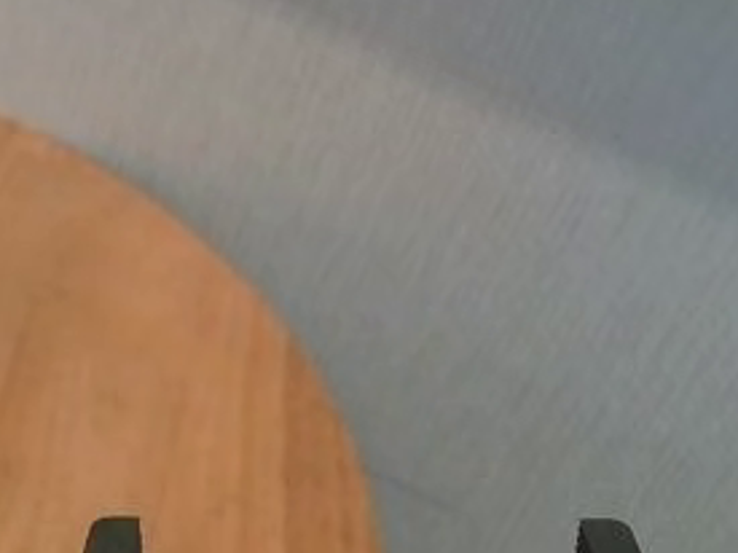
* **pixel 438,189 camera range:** 55.0 centimeters
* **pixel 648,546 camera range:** 61.1 centimeters
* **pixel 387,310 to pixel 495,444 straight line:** 9.9 centimeters
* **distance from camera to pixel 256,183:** 56.9 centimeters
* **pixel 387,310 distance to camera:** 58.4 centimeters
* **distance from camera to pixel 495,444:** 60.4 centimeters
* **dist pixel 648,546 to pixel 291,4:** 35.9 centimeters
